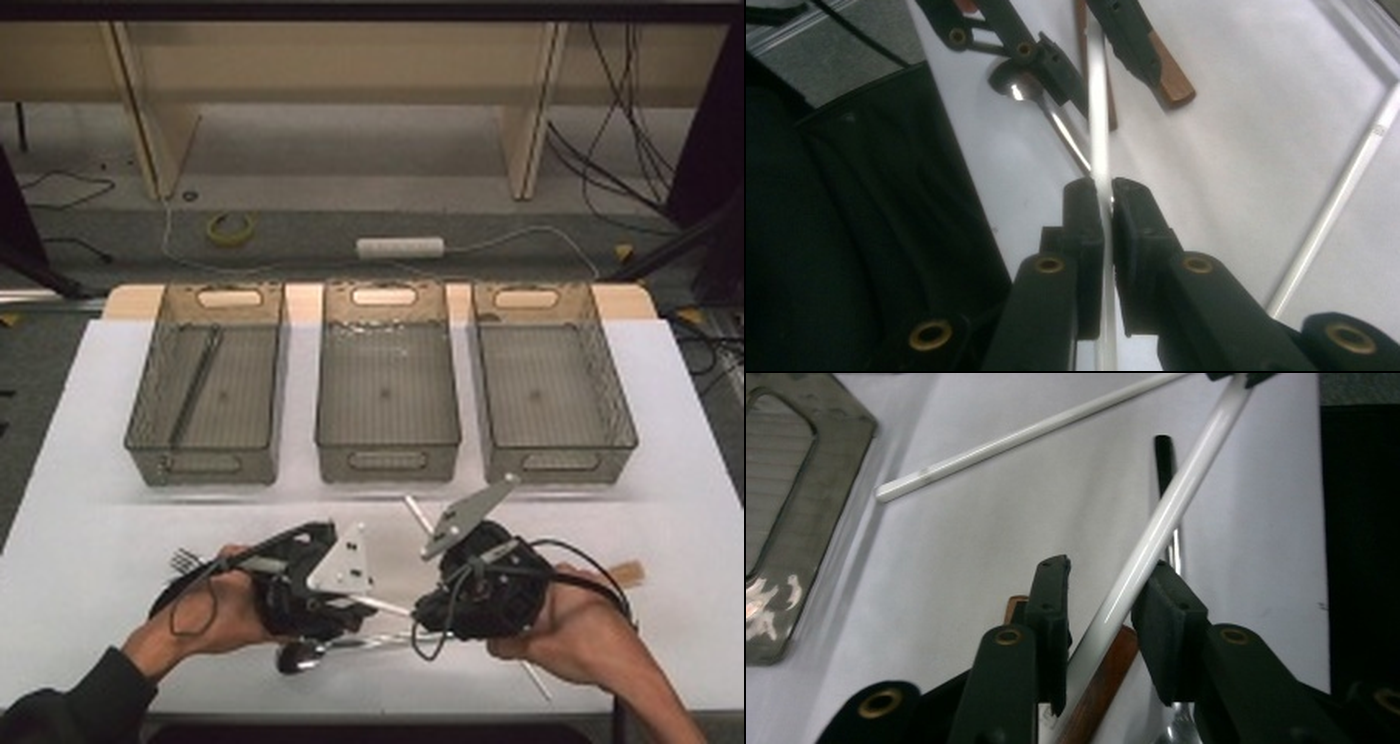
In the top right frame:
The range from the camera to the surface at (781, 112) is 260 mm.
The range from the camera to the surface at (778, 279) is 214 mm.
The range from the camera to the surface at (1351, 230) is 171 mm.
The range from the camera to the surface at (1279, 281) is 171 mm.
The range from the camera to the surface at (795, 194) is 236 mm.
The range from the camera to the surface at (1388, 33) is 190 mm.
